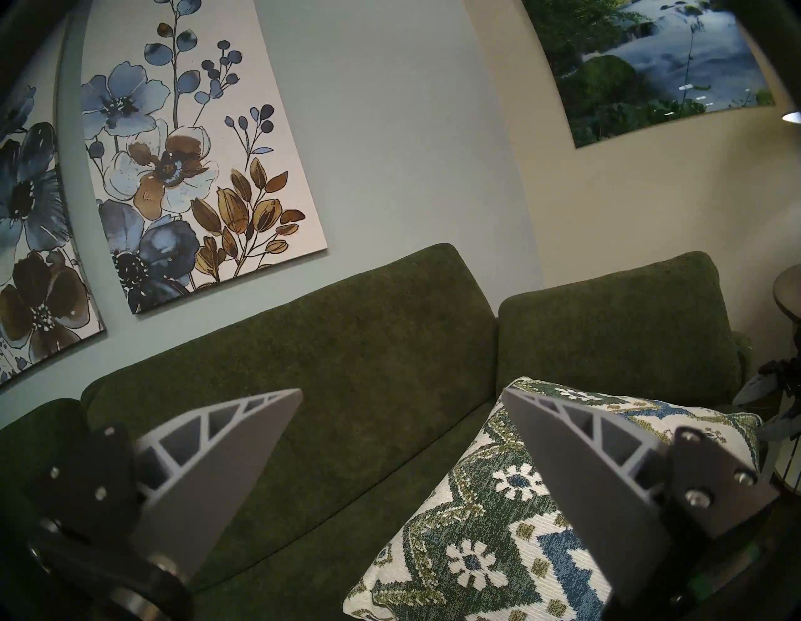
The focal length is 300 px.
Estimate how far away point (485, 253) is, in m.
1.48
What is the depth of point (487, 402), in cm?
77.5
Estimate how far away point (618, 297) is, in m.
0.56
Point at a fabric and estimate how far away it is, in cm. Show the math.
Location: (388, 352)
Edge pixels: (261, 313), (361, 495)
Size in the image = sqrt((361 - 261)^2 + (495 - 313)^2) = 208 px
Actual size ≈ 43.5 cm
Depth = focal length * actual size / size in the image = 300 * 43.5 / 208 = 62.7 cm
